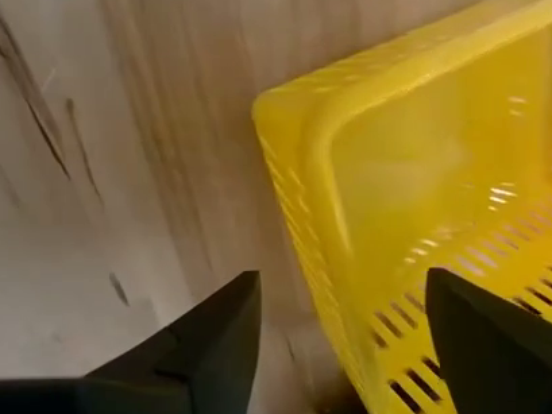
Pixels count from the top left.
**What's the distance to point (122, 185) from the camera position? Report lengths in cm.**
10.8 centimetres.

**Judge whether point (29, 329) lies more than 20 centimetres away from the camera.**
Nope.

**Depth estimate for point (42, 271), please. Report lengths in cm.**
10.6 centimetres.

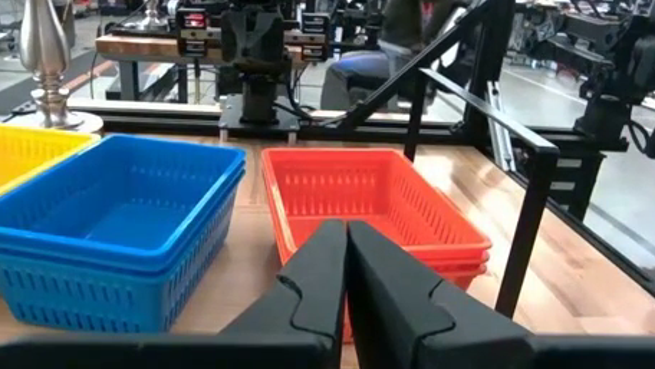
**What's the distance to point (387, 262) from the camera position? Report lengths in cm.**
8.2 centimetres.

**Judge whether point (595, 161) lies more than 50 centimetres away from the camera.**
Yep.

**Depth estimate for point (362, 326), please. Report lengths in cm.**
8.7 centimetres.

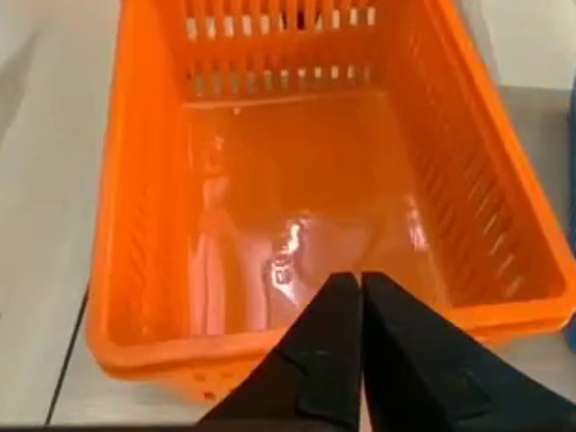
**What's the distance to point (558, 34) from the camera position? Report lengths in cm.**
37.4 centimetres.

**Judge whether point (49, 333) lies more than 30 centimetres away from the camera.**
Nope.

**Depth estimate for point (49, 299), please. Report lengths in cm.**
26.2 centimetres.

